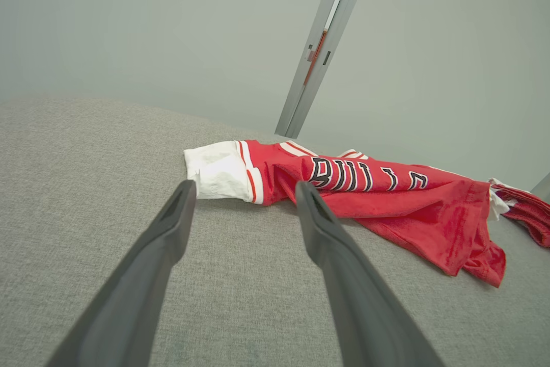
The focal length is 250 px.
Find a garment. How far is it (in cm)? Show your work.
Position in the image: (418, 204)
Edge pixels: (185, 151), (488, 234)
Apparent size = sqrt((488 - 185)^2 + (234 - 151)^2) = 314 px
True size: about 36.3 cm
Depth = focal length * true size / apparent size = 250 * 36.3 / 314 = 28.9 cm
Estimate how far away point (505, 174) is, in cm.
84.9
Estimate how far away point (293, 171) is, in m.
0.244
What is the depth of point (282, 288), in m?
0.198
